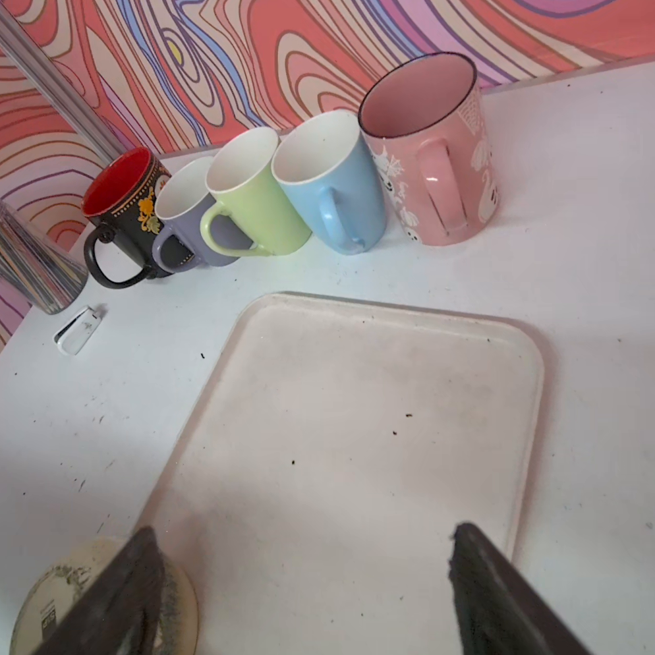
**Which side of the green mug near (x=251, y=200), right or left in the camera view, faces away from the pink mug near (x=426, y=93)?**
left

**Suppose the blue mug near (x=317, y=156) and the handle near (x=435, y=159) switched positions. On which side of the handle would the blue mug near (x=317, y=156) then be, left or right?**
right

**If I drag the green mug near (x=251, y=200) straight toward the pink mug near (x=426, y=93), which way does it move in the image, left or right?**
right

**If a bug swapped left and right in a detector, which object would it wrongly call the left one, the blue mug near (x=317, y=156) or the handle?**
the handle

